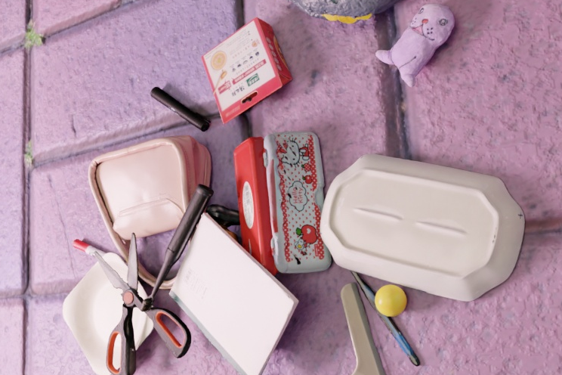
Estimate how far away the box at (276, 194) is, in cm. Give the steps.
Edges: (276, 133), (288, 274)
Actual size across the line of sight: about 20.1 cm
Size in pixels = sqrt((288 - 276)^2 + (274 - 133)^2) = 142 px
Focal length: about 690 px
Depth = focal length * actual size / size in pixels = 690 * 20.1 / 142 = 97.7 cm
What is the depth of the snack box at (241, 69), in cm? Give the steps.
Edges: (212, 93), (281, 49)
Actual size across the line of sight: about 12.2 cm
Size in pixels = sqrt((281 - 212)^2 + (93 - 49)^2) = 82 px
Depth = focal length * actual size / size in pixels = 690 * 12.2 / 82 = 102.7 cm
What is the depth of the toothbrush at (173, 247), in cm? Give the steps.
Edges: (207, 186), (143, 310)
Actual size across the line of sight: about 20.4 cm
Size in pixels = sqrt((207 - 143)^2 + (310 - 186)^2) = 140 px
Depth = focal length * actual size / size in pixels = 690 * 20.4 / 140 = 100.5 cm
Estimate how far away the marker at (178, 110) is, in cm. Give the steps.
Edges: (150, 90), (209, 127)
Actual size across the line of sight: about 11.2 cm
Size in pixels = sqrt((209 - 150)^2 + (127 - 90)^2) = 70 px
Depth = focal length * actual size / size in pixels = 690 * 11.2 / 70 = 110.4 cm
